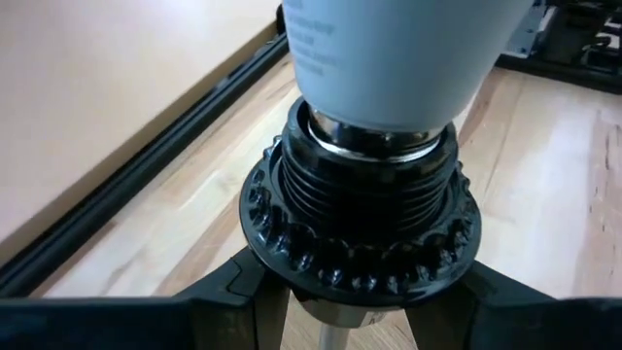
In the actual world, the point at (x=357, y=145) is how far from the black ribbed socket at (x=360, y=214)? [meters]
Somewhere around 0.013m.
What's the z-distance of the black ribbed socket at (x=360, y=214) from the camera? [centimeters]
It's 6.0cm away.
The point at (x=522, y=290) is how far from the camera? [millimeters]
It's roughly 61mm from the lens.
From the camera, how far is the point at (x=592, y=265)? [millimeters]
Looks like 273mm.
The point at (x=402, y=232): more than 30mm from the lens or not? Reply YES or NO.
YES
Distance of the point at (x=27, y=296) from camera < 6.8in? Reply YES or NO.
NO
